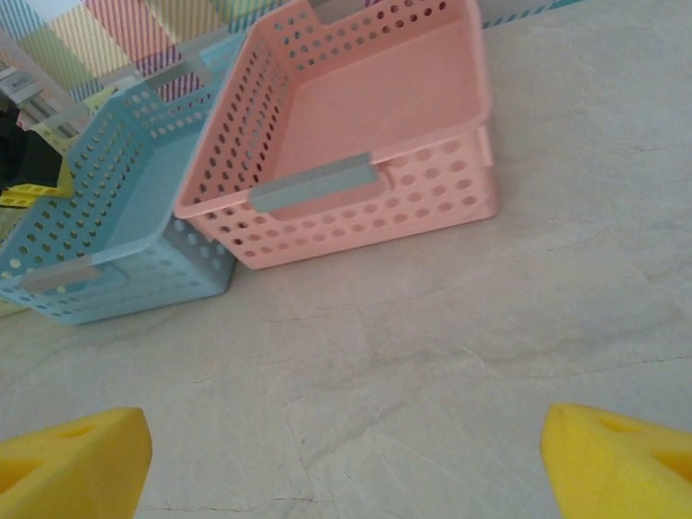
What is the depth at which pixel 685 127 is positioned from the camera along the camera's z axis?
0.266m

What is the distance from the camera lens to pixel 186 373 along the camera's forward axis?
321 millimetres

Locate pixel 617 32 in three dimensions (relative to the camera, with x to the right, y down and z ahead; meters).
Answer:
(0.207, -0.173, 0.340)

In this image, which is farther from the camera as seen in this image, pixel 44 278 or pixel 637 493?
pixel 44 278

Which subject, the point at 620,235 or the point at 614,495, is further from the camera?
the point at 620,235

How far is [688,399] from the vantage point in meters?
0.188

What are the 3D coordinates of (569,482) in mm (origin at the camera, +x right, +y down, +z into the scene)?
(43, 42, 85)

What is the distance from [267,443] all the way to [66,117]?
0.742 meters

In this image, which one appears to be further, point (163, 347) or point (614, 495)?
point (163, 347)

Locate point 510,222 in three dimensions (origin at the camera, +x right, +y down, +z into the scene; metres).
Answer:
(0.103, -0.023, 0.279)

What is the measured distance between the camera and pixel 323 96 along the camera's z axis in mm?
471

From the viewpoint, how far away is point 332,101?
0.456 m

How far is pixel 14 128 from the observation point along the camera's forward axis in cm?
38.9

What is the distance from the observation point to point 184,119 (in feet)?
1.830

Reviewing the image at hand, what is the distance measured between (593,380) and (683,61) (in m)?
0.234

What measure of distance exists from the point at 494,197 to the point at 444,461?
0.512 ft

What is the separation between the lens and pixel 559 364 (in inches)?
8.58

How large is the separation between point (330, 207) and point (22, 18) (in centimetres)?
61.8

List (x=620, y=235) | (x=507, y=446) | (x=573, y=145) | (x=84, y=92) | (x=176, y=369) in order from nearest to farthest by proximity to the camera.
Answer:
(x=507, y=446) → (x=620, y=235) → (x=573, y=145) → (x=176, y=369) → (x=84, y=92)

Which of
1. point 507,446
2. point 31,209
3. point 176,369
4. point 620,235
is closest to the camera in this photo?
point 507,446

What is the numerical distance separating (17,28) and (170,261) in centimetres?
56.2

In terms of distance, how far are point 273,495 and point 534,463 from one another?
13.6cm

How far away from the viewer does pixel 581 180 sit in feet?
0.900
